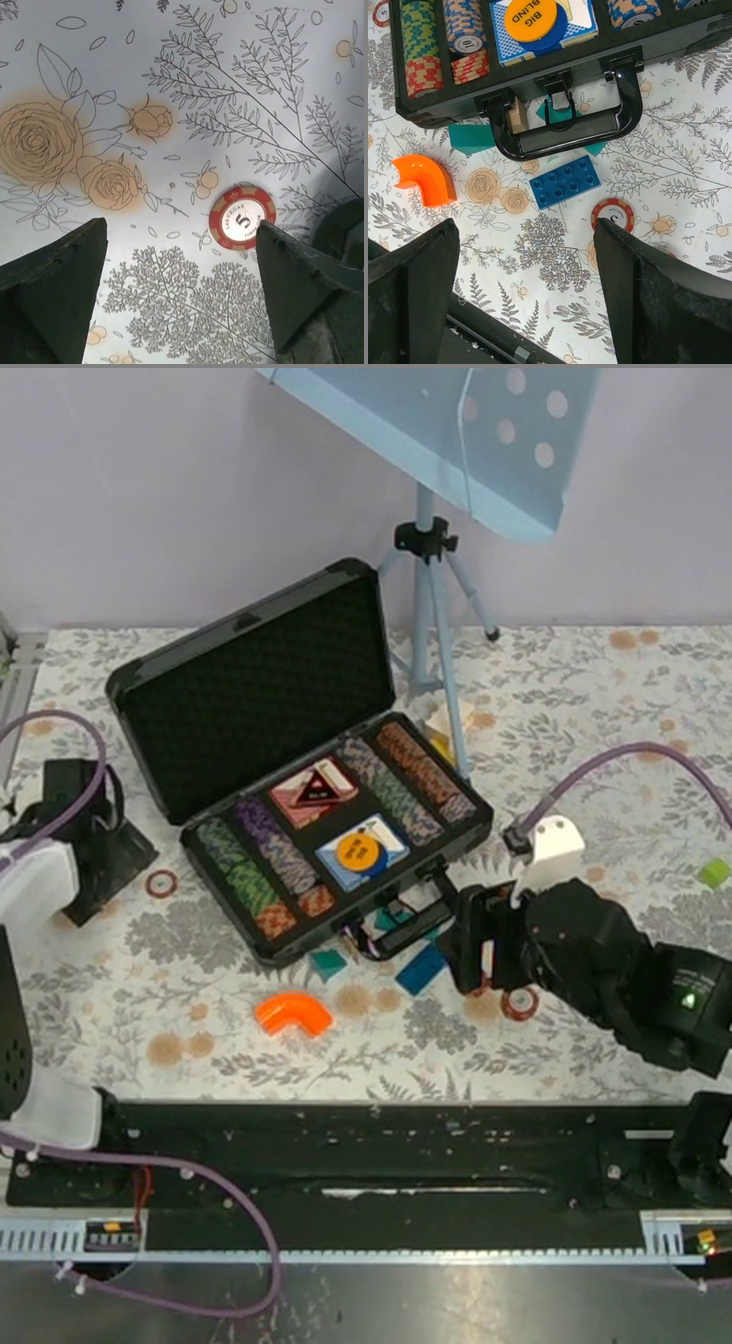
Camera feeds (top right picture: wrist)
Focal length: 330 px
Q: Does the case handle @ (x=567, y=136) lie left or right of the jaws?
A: right
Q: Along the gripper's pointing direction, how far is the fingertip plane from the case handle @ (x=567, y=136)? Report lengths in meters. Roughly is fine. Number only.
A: 0.14
